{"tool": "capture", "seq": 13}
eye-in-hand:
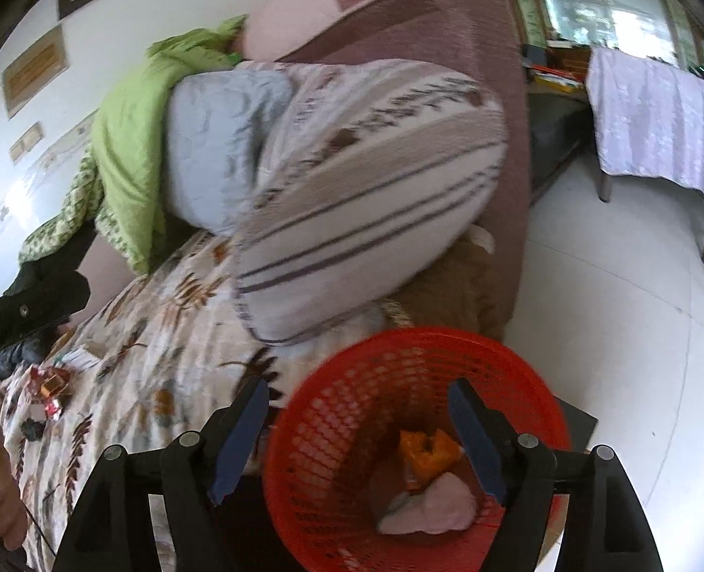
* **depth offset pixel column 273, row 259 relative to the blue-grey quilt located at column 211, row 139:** -25.4 centimetres
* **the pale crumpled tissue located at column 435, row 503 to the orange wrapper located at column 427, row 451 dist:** 6.0 centimetres
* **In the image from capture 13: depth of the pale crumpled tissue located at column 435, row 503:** 22.8 centimetres
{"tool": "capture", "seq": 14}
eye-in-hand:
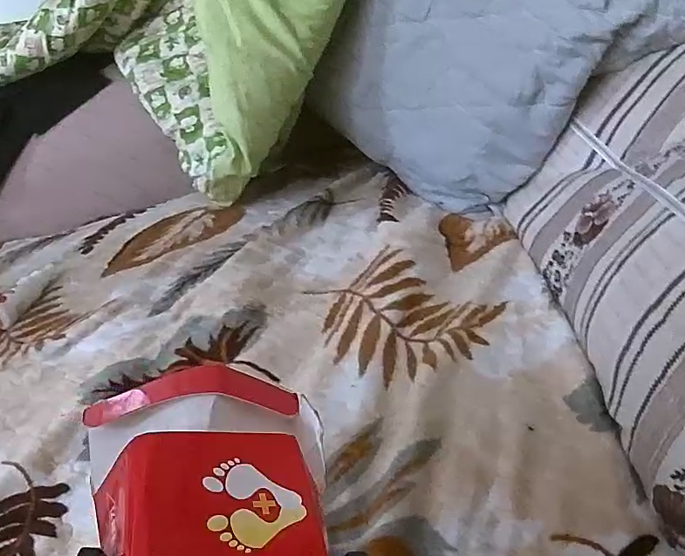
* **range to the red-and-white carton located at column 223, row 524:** 10.3 centimetres
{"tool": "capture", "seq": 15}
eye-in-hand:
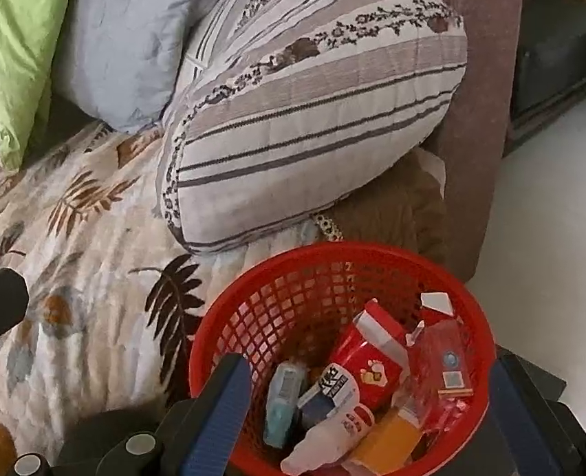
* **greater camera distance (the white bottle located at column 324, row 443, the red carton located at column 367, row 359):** the red carton
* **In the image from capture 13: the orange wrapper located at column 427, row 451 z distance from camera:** 26.7 centimetres
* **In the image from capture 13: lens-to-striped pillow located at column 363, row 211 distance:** 20.3 centimetres
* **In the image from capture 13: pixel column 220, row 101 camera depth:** 43.1 centimetres
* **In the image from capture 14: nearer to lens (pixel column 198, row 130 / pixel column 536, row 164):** pixel column 536, row 164
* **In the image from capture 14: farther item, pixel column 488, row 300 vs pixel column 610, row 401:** pixel column 488, row 300
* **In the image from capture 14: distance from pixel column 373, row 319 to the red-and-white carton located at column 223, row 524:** 28.7 centimetres
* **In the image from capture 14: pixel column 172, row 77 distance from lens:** 61.9 centimetres
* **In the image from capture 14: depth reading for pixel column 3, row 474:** 27.8 centimetres
